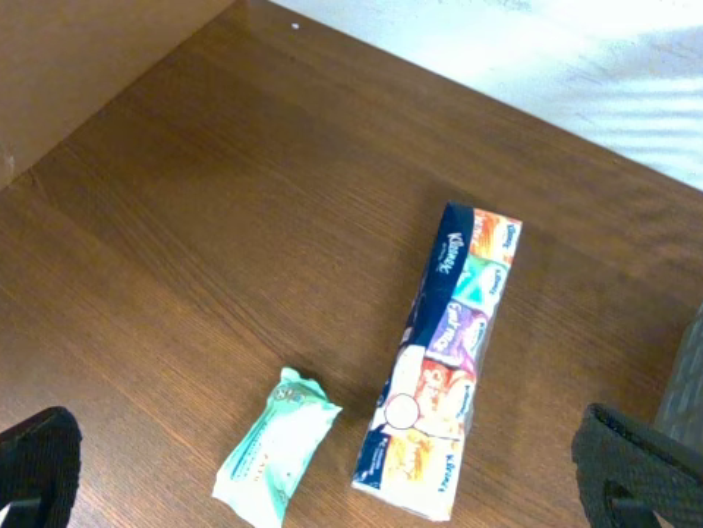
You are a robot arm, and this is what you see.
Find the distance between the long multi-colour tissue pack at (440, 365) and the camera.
14.9 in

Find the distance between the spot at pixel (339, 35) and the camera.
26.1 in

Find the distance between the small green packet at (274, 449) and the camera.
14.8 in

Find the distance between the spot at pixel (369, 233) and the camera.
20.1 in

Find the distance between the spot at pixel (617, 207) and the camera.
20.6 in

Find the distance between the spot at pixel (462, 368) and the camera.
15.0 in

